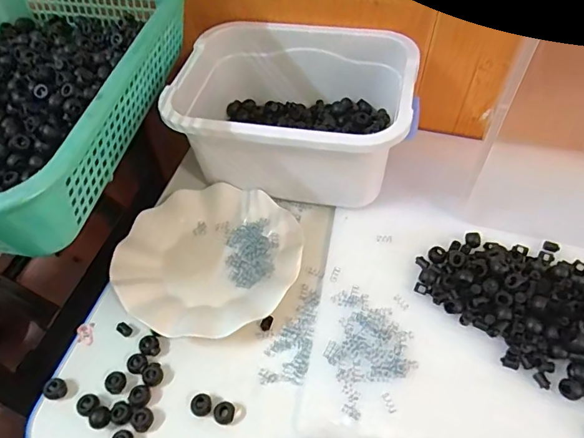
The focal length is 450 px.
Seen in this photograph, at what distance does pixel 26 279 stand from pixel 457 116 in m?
1.178

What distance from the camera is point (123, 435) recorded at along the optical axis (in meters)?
0.366

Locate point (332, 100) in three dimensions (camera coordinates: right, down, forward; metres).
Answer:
(0.052, -0.154, 0.582)

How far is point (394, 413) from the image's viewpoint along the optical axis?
37.4 cm

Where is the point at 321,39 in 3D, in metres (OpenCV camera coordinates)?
(0.035, -0.211, 0.527)

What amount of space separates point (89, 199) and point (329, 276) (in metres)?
0.234

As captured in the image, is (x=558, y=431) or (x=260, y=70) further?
(x=260, y=70)

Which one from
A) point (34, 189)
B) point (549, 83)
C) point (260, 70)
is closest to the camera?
point (34, 189)

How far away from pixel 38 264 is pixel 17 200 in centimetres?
109.9

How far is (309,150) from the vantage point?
429mm

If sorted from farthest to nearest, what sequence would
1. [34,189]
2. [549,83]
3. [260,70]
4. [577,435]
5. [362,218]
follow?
[549,83] > [260,70] > [362,218] > [577,435] > [34,189]

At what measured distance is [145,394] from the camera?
0.387m

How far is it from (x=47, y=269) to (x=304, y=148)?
43.16 inches

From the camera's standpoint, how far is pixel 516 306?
40.8cm

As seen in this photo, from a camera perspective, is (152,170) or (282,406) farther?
(152,170)

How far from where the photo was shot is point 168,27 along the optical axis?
0.462 meters

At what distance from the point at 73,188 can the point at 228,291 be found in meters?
0.176

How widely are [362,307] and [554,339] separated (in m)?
0.167

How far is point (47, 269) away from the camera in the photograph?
1250 millimetres

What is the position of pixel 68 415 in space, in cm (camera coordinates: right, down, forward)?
(-19.1, 16.8, 38.5)

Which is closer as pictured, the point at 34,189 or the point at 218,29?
the point at 34,189

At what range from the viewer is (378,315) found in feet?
1.389

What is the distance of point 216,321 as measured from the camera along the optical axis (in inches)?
16.56
